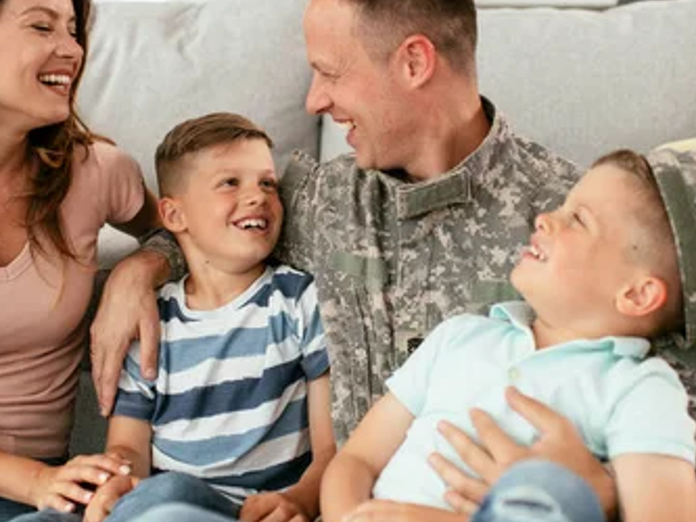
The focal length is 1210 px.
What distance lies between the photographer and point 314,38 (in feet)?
5.24

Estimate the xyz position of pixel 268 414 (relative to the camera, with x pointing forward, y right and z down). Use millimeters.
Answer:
(1641, -108, 208)

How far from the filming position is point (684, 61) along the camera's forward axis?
245cm

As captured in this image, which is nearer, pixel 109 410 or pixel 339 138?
pixel 109 410

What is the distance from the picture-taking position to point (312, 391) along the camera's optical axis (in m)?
1.66

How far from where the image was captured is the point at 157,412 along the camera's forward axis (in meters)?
1.68

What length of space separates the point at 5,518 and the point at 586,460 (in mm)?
844

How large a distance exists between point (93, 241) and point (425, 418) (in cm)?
72

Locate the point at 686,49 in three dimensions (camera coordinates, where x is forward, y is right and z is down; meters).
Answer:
(2.45, 0.69, -0.43)

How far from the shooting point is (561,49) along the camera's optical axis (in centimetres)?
248

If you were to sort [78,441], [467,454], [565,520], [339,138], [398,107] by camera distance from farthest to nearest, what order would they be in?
[339,138] → [78,441] → [398,107] → [467,454] → [565,520]

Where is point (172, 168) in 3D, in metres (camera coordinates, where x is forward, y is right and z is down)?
(1.73, -0.25, -0.13)

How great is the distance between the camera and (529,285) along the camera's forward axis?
125 centimetres

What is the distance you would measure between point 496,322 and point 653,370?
0.21 meters

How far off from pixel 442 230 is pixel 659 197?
415 millimetres

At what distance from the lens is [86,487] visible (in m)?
1.56

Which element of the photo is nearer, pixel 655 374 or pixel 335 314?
pixel 655 374

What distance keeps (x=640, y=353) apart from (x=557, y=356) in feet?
0.27

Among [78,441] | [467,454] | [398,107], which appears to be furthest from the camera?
[78,441]

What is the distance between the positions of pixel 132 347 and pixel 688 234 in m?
0.82

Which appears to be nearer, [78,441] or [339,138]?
[78,441]

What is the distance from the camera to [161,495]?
4.56 ft

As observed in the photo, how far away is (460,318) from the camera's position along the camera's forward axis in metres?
1.36
